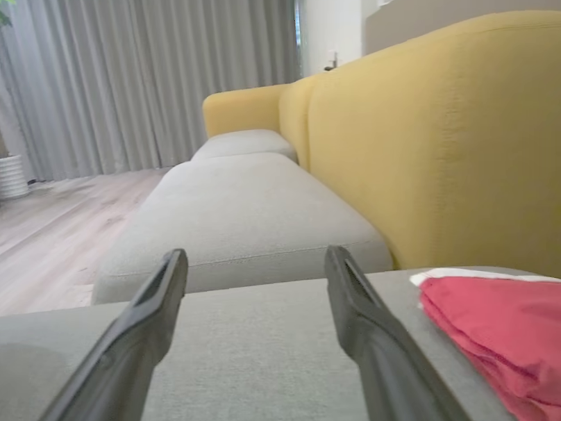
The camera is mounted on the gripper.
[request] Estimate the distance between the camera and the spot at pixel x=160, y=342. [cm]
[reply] 7.9 centimetres
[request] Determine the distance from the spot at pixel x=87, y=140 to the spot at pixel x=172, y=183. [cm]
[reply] 294.2 centimetres
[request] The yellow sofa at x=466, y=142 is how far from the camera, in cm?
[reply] 52.1 centimetres
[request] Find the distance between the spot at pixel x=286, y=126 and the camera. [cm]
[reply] 226.7 centimetres
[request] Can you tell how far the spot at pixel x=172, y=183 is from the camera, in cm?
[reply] 109.9 centimetres
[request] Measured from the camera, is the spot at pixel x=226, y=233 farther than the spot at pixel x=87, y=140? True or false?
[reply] false
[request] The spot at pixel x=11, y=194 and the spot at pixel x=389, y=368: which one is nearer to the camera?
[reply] the spot at pixel x=389, y=368
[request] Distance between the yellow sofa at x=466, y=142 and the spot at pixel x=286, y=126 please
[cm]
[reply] 181.7 centimetres
